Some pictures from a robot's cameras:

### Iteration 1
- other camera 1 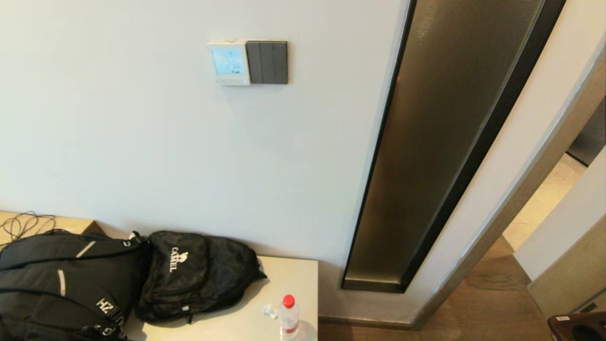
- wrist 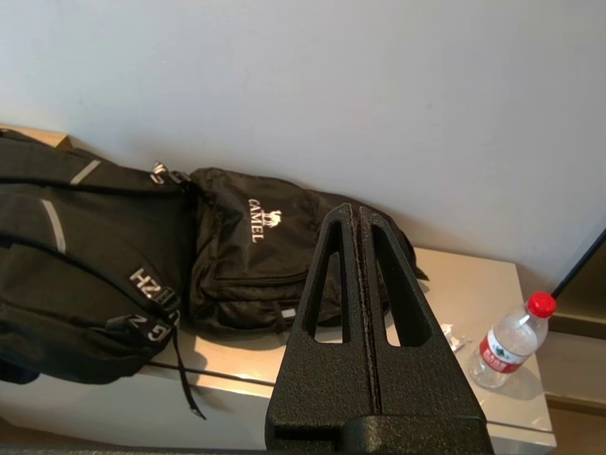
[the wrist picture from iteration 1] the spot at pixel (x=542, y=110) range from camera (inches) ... 23.1

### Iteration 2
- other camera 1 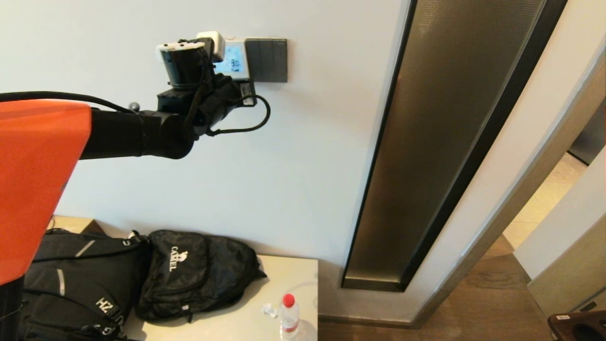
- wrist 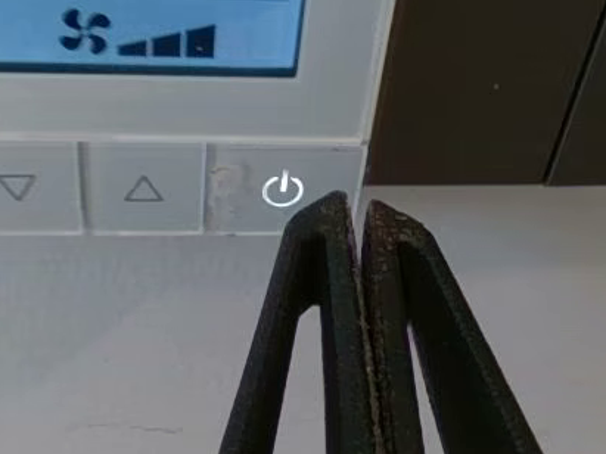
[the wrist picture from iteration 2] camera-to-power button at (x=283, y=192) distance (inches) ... 4.9
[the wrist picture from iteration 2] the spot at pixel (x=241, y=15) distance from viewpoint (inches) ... 4.3
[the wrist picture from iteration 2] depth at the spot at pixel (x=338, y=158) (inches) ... 4.8
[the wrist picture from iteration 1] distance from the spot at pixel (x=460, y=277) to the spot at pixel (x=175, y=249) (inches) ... 20.6
